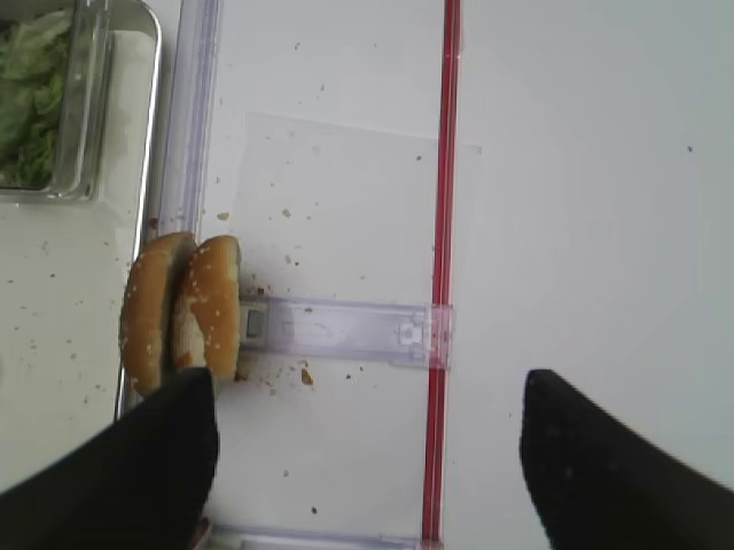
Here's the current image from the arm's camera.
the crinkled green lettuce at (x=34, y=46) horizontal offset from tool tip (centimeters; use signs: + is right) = -21.0
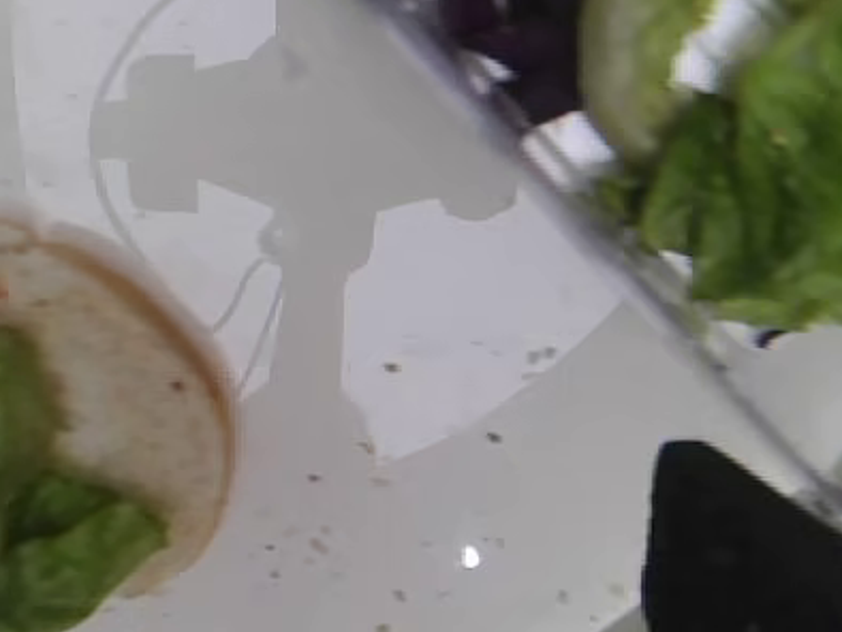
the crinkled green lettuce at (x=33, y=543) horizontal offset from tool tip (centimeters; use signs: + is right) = -5.0
